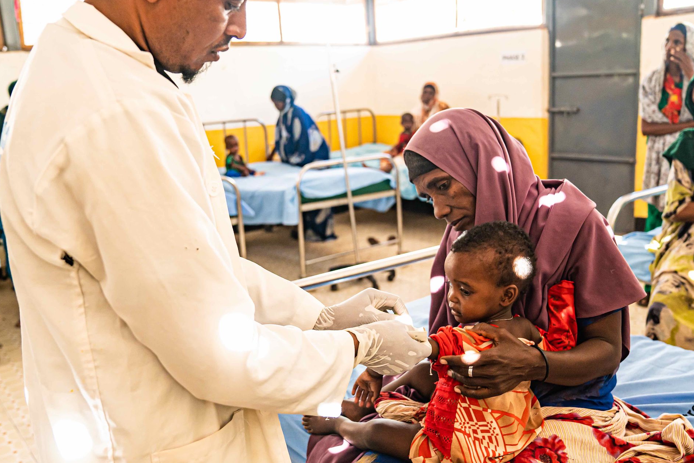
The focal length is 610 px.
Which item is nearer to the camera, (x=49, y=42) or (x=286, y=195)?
(x=49, y=42)

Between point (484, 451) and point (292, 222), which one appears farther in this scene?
point (292, 222)

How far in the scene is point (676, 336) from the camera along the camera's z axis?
2.93 metres

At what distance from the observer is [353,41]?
29.6 feet

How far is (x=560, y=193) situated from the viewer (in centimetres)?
169

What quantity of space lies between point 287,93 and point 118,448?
20.2 feet

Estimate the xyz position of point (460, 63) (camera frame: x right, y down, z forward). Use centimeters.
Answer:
(146, -216, 788)

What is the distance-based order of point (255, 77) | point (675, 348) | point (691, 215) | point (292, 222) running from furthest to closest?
point (255, 77)
point (292, 222)
point (691, 215)
point (675, 348)

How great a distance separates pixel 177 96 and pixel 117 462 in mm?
599

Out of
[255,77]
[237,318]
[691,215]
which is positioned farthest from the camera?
[255,77]

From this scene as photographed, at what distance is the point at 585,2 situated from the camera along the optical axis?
655 cm

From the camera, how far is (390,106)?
907cm

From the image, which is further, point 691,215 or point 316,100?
point 316,100

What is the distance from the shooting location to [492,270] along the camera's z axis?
154cm

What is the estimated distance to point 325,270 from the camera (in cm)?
587

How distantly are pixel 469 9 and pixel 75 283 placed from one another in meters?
7.77

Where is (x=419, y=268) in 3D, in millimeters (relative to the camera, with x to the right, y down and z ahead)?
(691, 355, 5873)

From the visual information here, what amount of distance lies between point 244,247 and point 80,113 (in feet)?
13.4

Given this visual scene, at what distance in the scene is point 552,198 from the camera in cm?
168

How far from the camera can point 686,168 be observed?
312cm

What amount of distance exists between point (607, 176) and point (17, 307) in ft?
19.7

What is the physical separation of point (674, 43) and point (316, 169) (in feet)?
11.0

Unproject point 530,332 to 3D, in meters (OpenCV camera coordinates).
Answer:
(0.47, 0.26, 1.58)
